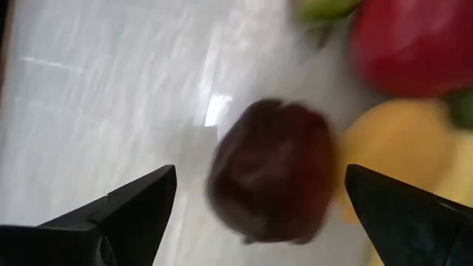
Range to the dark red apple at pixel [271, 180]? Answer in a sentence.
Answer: That's 10.3 cm.
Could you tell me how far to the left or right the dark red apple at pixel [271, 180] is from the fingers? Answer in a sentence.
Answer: It's 0.4 cm right.
